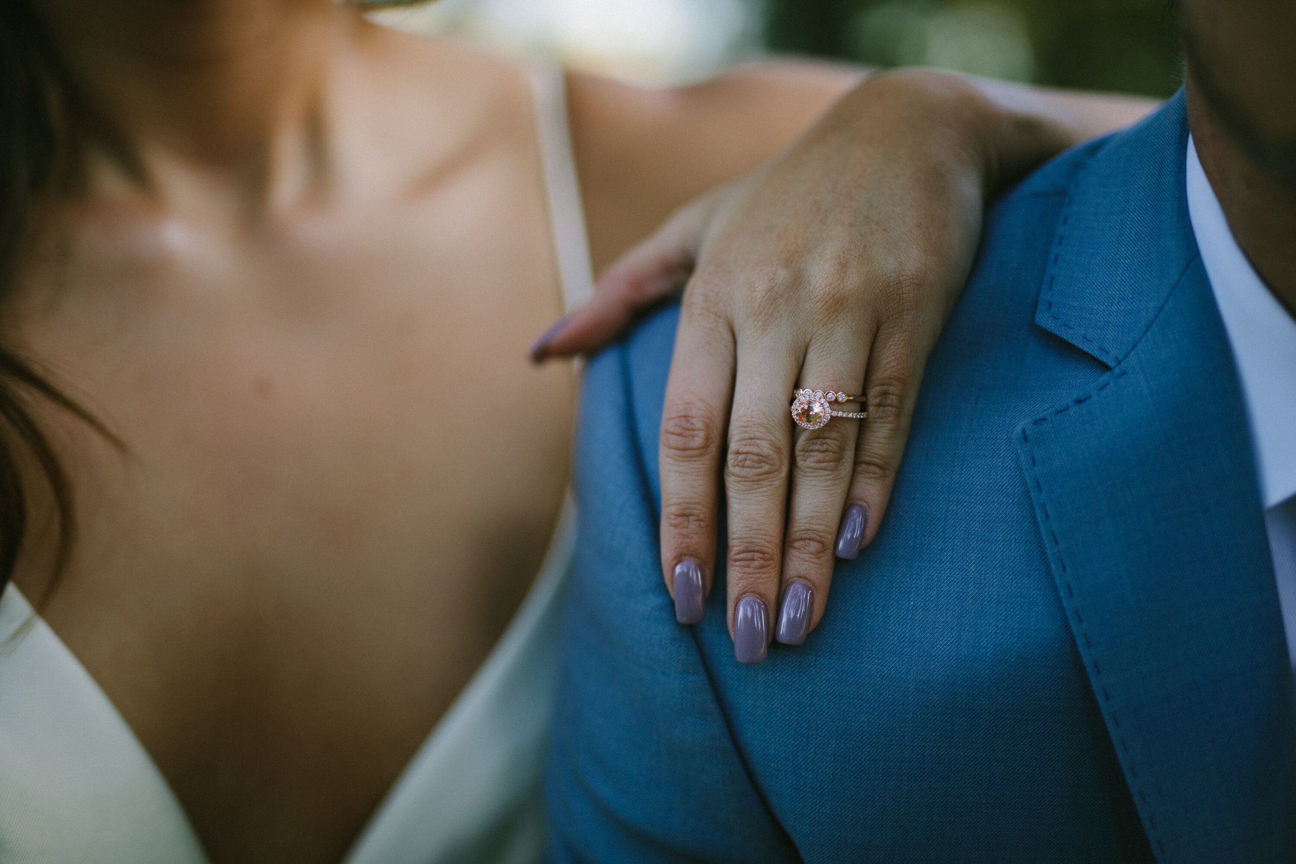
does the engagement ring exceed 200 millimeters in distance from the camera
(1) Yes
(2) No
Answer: 1
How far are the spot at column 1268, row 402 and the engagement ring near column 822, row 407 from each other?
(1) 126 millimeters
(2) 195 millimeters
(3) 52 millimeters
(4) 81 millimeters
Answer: 1
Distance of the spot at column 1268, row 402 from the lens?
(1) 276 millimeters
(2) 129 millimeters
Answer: 1
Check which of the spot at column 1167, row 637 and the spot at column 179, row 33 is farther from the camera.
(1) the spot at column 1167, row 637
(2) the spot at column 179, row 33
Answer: 2
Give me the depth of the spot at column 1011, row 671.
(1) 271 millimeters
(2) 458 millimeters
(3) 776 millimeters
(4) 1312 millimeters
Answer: 1
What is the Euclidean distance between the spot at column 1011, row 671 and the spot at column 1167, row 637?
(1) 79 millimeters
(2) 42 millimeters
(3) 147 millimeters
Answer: 2
